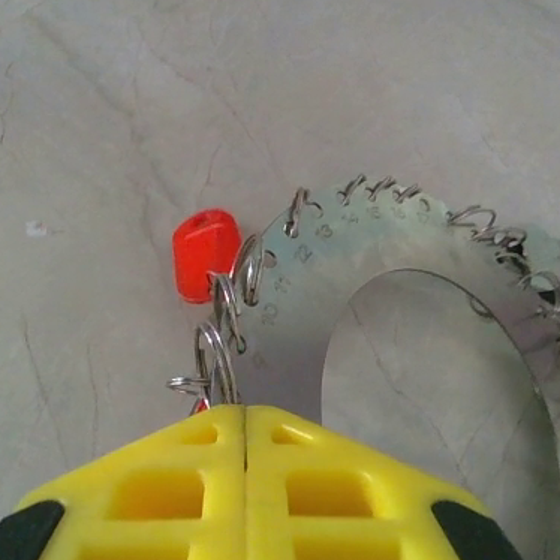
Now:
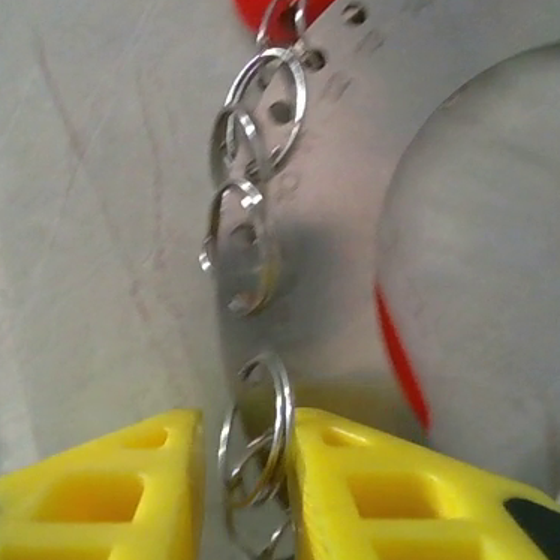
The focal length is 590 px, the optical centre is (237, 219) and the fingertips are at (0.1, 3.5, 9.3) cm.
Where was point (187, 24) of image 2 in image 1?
[122, 315]
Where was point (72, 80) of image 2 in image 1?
[44, 349]
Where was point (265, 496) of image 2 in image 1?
out of view
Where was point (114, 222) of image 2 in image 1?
[64, 446]
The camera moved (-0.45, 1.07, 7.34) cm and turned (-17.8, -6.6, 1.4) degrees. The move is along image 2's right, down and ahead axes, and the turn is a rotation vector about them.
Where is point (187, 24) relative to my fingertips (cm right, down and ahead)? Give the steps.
Same point in image 1: (122, 315)
Lens distortion: small
Corrected for the turn = (122, 315) rotated by (17.8, 6.6, -1.4) degrees = (192, 132)
Shift in y = 132 - 24 = 108 px
Pixels from centre = 132 - 219 = -87 px
Depth = (focal length · move down - pixels from centre · move ahead) / shift = (590 · 1.07 - (-87) · 7.34) / 108 = (631.3 - (-638.58)) / 108 = 1269.88 / 108 = 11.8 cm
Right of the camera = (x - centre x) · depth / focal length = (187 - 237) · 11.8 / 590 = -1.0 cm
Down from the camera = (y - centre y) · depth / focal length = (24 - 219) · 11.8 / 590 = -3.9 cm
From the fingertips = (right, down, depth) - fingertips = (-1.0, -3.9, 11.8) - (0.1, 3.5, 9.3) = (-1.1, -7.4, 2.5) cm
Between the fingers? no
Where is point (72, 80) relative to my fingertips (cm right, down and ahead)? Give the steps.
Same point in image 1: (44, 349)
Lens distortion: small
Corrected for the turn = (44, 349) rotated by (17.8, 6.6, -1.4) degrees = (121, 166)
Shift in y = 166 - 80 = 86 px
Pixels from centre = 166 - 219 = -53 px
Depth = (focal length · move down - pixels from centre · move ahead) / shift = (590 · 1.07 - (-53) · 7.34) / 86 = (631.3 - (-389.02)) / 86 = 1020.32 / 86 = 11.9 cm
Right of the camera = (x - centre x) · depth / focal length = (72 - 237) · 11.9 / 590 = -3.3 cm
Down from the camera = (y - centre y) · depth / focal length = (80 - 219) · 11.9 / 590 = -2.8 cm
From the fingertips = (right, down, depth) - fingertips = (-3.3, -2.8, 11.9) - (0.1, 3.5, 9.3) = (-3.4, -6.3, 2.6) cm
Between the fingers? no
